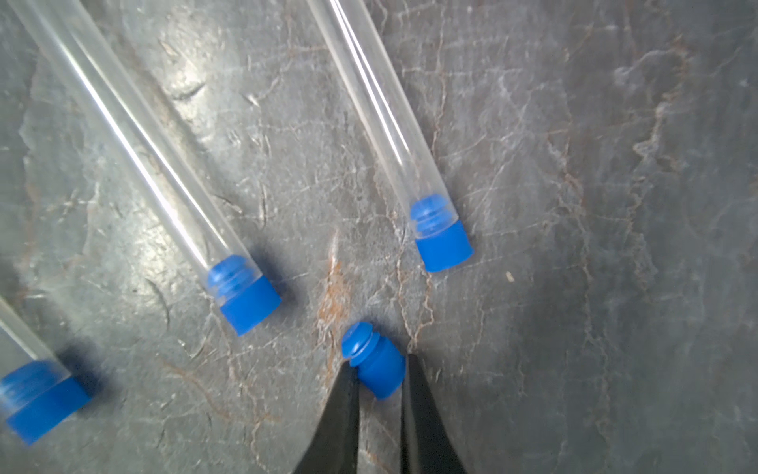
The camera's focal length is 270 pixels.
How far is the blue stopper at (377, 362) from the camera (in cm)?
8.9
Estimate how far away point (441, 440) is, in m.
0.064
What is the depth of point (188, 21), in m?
0.083
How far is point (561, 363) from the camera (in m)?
0.106
